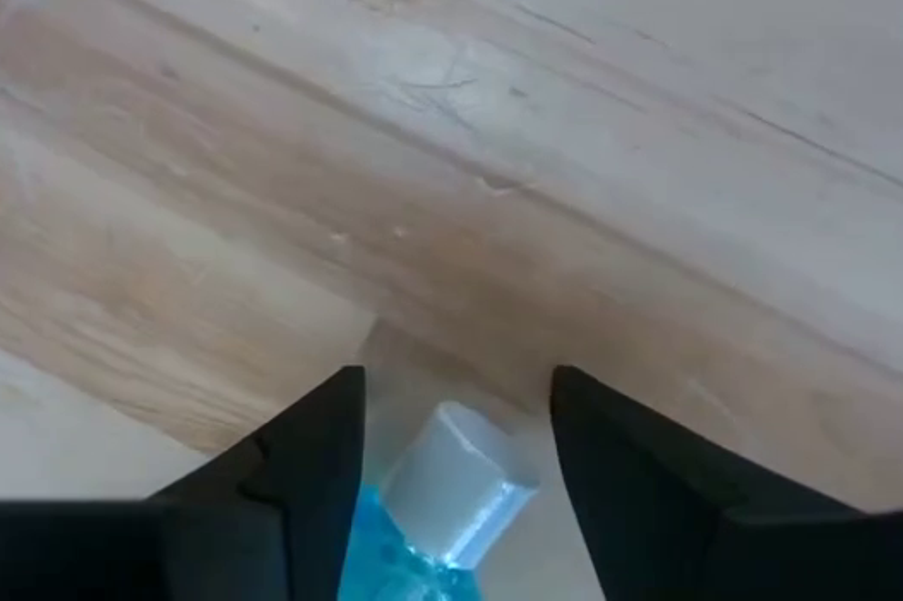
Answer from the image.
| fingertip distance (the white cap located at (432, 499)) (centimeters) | 2.2 |
